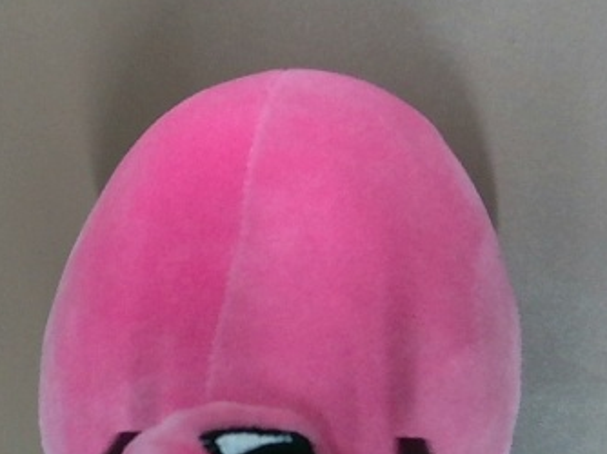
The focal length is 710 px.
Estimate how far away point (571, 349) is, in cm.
24.7
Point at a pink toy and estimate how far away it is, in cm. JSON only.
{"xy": [286, 300], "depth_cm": 14.7}
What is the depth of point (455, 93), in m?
0.226
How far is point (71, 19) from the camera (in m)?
0.248
